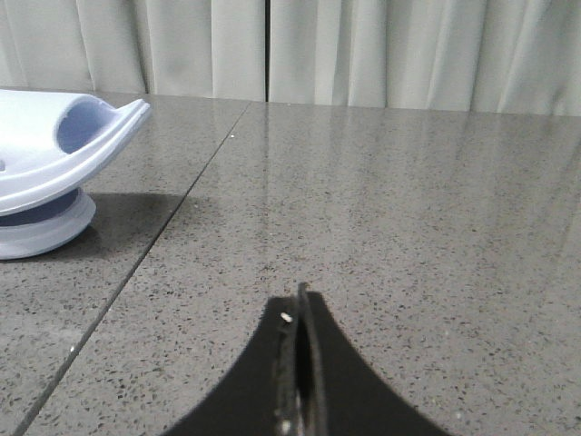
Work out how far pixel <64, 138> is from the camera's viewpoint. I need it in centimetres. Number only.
28.9
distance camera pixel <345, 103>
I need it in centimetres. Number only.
73.4
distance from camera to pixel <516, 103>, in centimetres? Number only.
70.7
